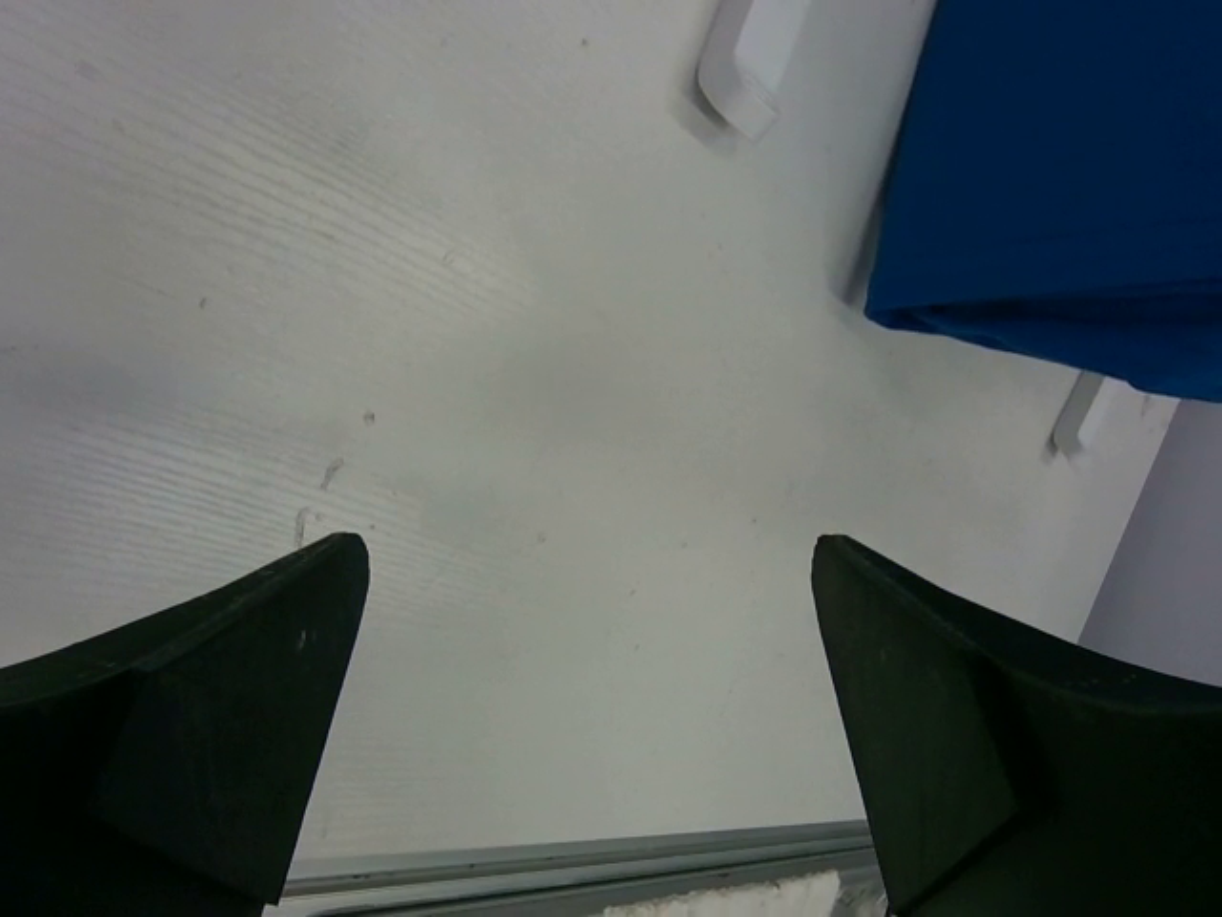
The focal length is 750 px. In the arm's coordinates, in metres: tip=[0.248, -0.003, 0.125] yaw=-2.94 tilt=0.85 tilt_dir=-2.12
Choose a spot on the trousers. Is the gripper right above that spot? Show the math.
Trousers: at (1070, 172)
Where the gripper would land: (355, 425)
Gap right in the image ≈ 0.278 m
Gap up in the image ≈ 0.086 m
Image right, in the arm's axes = (cos(yaw), sin(yaw)) = (cos(-2.94), sin(-2.94)) = (-0.980, -0.200)
Image up, in the arm's axes = (-sin(yaw), cos(yaw)) = (0.200, -0.980)
Move = gap right × image right + gap up × image up = 0.278 × (-0.980, -0.200) + 0.086 × (0.200, -0.980) = (-0.255, -0.140) m
Goal = tip + move = (0.248, -0.003) + (-0.255, -0.140) = (-0.007, -0.143) m
Distance to move = √((-0.255)² + (-0.140)²) = 0.291 m
Lined up (within 0.02 m)? 0.291 ≥ 0.02, so no
